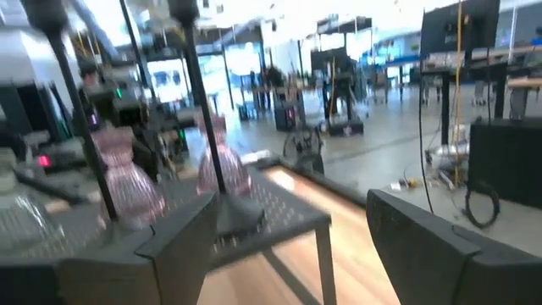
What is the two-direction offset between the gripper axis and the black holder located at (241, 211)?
3.5 cm left, then 7.9 cm down
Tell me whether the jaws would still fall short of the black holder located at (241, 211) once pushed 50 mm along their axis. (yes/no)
yes
